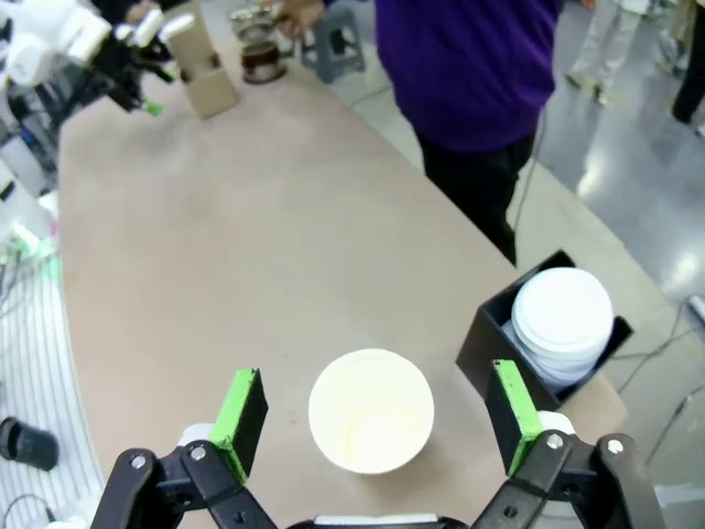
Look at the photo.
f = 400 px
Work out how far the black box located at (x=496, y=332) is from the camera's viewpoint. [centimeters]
32.1

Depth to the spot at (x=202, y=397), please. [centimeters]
44.5

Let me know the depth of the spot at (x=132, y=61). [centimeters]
54.5

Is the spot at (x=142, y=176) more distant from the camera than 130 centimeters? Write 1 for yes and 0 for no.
0

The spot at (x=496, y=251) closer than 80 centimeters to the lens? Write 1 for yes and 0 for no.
1

